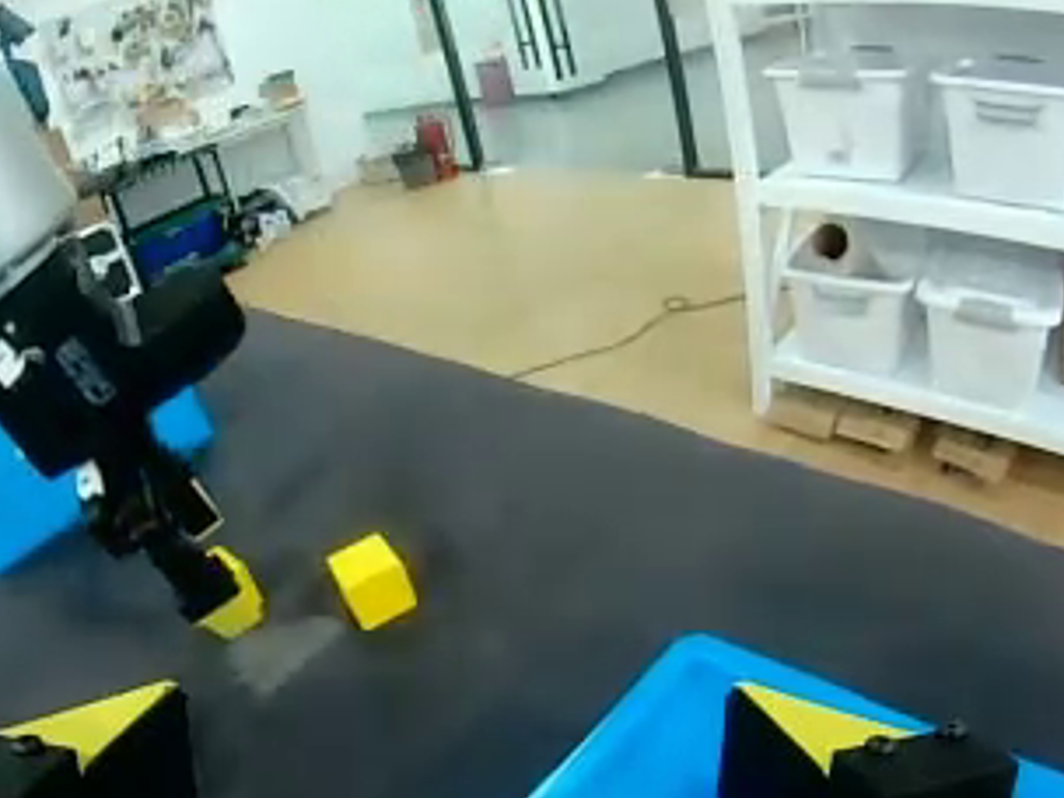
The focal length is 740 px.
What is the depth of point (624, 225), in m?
2.906
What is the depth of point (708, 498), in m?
0.377
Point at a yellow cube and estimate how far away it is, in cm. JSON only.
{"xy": [376, 586], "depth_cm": 34.8}
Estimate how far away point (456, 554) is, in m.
0.389
